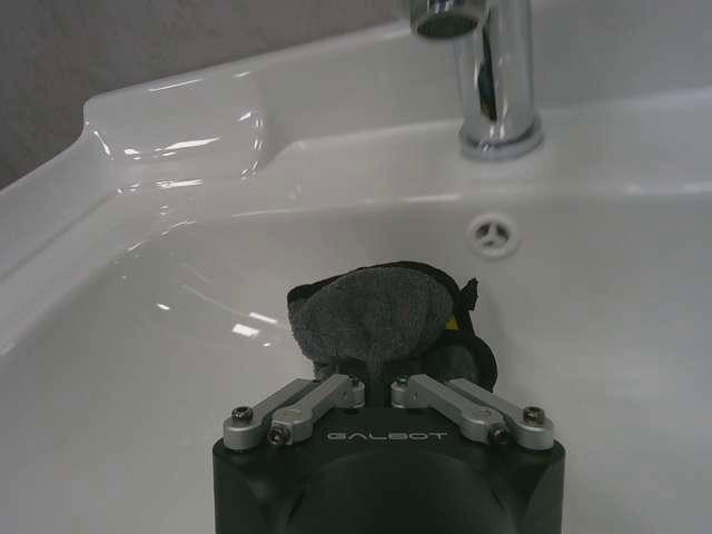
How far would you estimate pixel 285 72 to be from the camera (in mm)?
324

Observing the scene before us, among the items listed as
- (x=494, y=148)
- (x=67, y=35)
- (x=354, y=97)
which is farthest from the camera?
(x=67, y=35)

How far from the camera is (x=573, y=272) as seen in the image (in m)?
0.239

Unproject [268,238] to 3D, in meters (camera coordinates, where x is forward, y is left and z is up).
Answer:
(0.310, 0.058, 0.023)

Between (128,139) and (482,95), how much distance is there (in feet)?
1.068

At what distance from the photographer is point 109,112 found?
410 mm

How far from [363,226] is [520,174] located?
98 mm

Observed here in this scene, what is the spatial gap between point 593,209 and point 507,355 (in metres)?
0.097

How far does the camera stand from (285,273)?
1.027 feet

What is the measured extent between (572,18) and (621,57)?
37 mm

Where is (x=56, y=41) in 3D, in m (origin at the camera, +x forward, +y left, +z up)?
(0.415, 0.284, 0.221)

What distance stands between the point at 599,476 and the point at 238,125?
34.1 centimetres

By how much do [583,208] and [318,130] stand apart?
0.199 meters

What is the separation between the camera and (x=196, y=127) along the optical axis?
37.2cm

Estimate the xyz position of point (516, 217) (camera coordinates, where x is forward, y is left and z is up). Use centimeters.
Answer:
(24.0, -9.2, 2.9)

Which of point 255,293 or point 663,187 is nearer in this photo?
point 663,187

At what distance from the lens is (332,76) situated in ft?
1.021

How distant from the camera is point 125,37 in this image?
0.383m

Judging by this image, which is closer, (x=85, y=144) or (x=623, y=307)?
(x=623, y=307)

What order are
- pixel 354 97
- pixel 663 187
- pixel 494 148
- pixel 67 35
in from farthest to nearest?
1. pixel 67 35
2. pixel 354 97
3. pixel 494 148
4. pixel 663 187

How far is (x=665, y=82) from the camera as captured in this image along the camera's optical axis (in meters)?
0.253

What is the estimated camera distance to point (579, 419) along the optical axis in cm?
24.1

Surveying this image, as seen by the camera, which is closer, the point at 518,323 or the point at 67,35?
the point at 518,323
